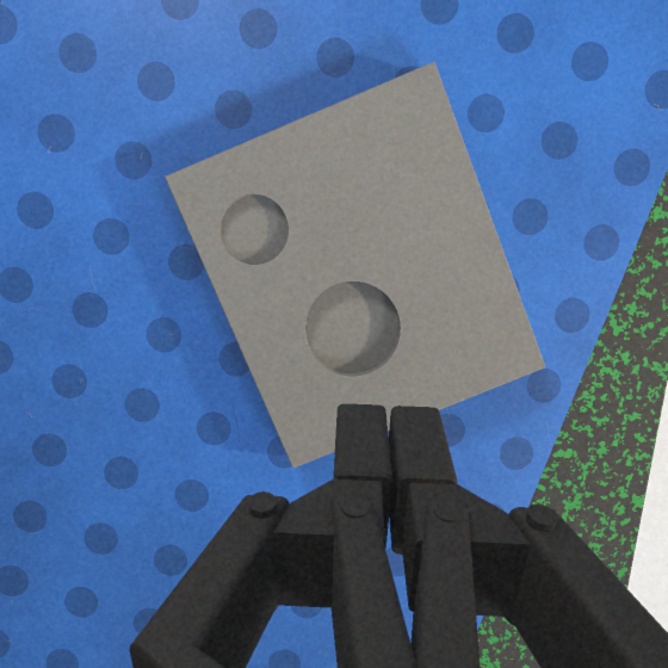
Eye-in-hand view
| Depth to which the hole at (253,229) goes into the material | 0.4 cm |
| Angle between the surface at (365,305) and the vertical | 90 deg |
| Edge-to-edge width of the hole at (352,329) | 4.1 cm |
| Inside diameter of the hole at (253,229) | 2.9 cm |
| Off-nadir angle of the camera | 7 deg |
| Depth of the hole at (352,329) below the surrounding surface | 0.6 cm |
